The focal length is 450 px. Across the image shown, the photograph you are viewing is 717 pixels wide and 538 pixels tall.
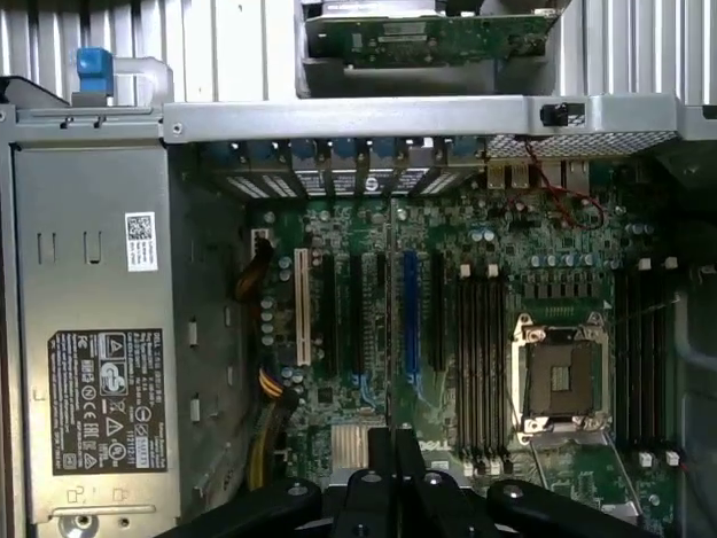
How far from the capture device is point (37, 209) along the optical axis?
7.62 inches

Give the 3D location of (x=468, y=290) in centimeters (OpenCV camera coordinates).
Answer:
(8.5, 1.7, 34.7)

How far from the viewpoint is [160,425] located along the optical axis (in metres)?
0.20

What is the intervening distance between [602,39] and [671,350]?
257mm

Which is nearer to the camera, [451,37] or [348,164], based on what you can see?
[348,164]

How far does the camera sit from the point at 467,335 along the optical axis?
0.35 m

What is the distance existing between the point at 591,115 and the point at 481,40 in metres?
0.14

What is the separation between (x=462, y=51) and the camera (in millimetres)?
321

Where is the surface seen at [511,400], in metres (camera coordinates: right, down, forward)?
(0.119, 0.103, 0.351)

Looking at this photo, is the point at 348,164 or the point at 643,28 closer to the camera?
the point at 348,164

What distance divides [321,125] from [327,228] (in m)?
0.16

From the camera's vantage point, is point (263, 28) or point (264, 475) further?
point (263, 28)

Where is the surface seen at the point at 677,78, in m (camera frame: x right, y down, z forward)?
(0.263, -0.157, 0.371)

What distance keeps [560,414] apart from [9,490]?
34.8 cm

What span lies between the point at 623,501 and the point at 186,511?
1.097 feet

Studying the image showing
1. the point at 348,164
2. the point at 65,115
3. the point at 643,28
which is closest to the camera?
the point at 65,115

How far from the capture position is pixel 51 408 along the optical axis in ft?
0.64

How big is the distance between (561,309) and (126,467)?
308mm

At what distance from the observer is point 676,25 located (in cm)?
37.1

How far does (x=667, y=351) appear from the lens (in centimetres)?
35.2

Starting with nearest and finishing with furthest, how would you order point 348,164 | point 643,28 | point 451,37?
point 348,164 < point 451,37 < point 643,28

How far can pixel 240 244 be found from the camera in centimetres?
32.5

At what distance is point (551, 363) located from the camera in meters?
0.35
